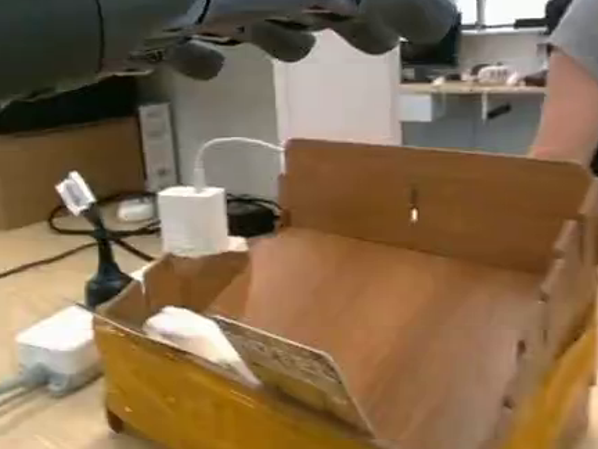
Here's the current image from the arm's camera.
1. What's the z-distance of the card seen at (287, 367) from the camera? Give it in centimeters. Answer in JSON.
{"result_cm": 21.1}
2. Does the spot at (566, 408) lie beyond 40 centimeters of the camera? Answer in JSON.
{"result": false}
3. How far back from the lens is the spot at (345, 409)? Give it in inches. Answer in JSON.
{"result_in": 8.3}
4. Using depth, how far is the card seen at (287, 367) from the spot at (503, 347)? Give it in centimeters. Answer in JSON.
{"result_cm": 11.9}
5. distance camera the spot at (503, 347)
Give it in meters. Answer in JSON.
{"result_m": 0.278}
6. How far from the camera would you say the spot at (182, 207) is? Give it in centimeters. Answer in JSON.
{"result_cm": 46.9}
